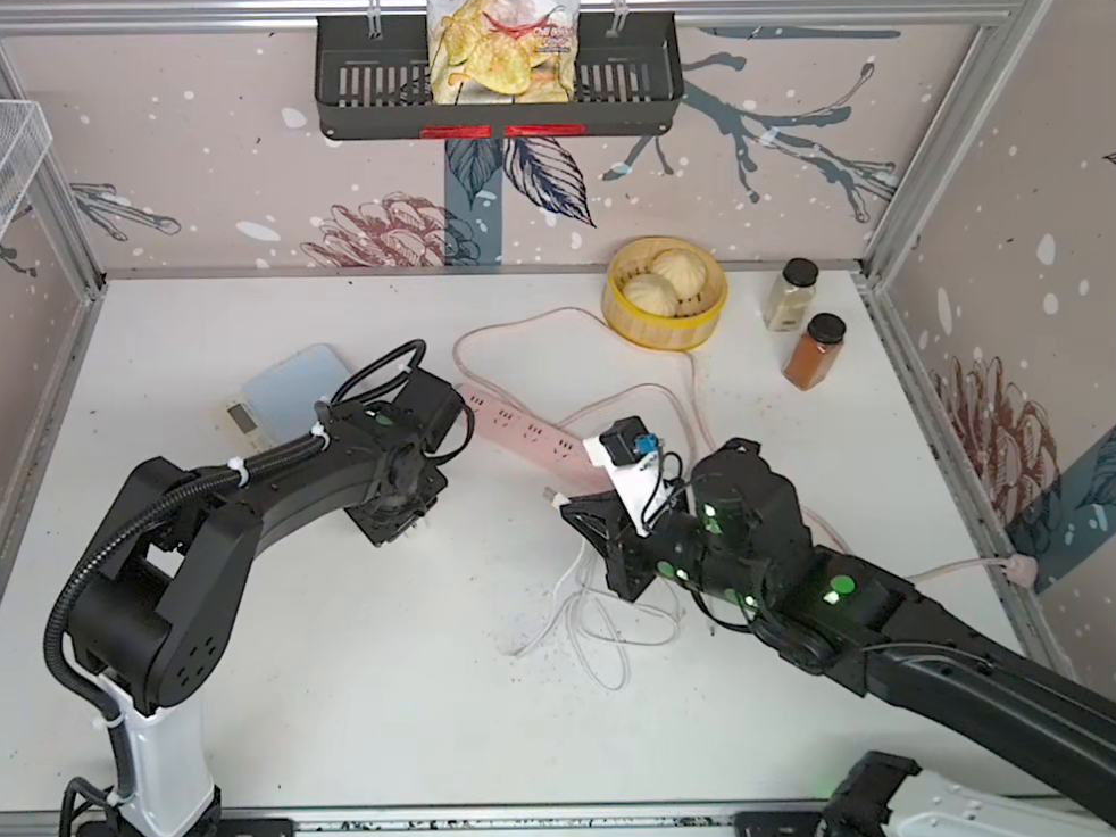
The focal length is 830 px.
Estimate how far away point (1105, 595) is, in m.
0.864
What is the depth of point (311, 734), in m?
0.837
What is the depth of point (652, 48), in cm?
94.8
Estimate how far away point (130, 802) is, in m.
0.612
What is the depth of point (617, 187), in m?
1.199
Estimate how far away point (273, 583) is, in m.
0.921
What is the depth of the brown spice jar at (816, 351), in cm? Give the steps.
Edges: (795, 389), (837, 313)
True size: about 11.4 cm
Size in the image = sqrt((837 - 795)^2 + (389 - 313)^2) = 87 px
Distance from the camera = focal length * true size / size in the image = 830 * 11.4 / 87 = 108.8 cm
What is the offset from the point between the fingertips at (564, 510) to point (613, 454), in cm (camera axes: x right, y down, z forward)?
2.5, -6.7, -10.3
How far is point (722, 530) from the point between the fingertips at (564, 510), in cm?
19.8
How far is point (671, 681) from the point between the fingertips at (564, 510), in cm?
24.8
